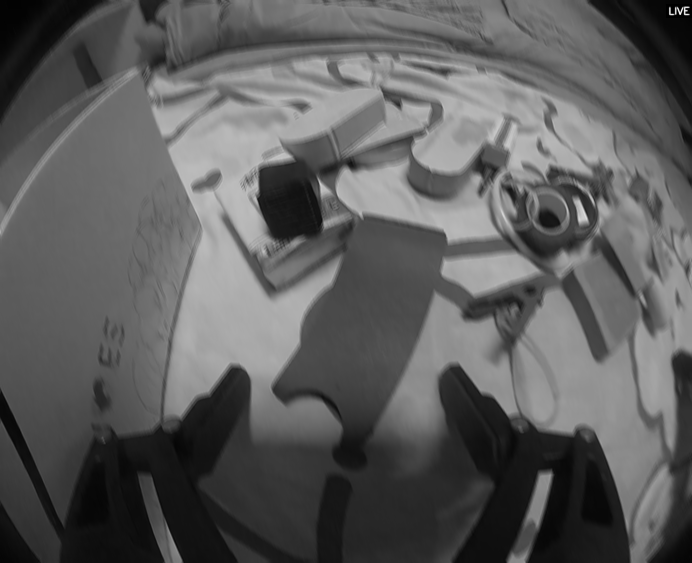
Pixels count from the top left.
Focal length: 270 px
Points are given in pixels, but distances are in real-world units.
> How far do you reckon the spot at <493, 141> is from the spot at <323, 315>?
16.6 cm.
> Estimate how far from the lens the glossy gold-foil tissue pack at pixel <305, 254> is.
12.4 cm.
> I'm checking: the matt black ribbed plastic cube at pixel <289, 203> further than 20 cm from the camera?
No.
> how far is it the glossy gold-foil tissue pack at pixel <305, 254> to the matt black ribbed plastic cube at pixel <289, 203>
2.6 cm.
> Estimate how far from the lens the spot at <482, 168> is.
16.0 cm.
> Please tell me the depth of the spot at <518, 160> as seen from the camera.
16.5 cm.
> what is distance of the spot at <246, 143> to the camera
18.5 cm.
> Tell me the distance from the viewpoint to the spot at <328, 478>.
9.6 cm.
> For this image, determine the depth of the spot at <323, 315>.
10.7 cm.
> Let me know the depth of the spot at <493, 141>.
14.2 cm.
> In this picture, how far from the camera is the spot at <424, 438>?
10.1 cm.
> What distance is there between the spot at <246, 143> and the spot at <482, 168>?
18.8 cm.
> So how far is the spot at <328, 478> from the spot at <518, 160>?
25.5 cm.
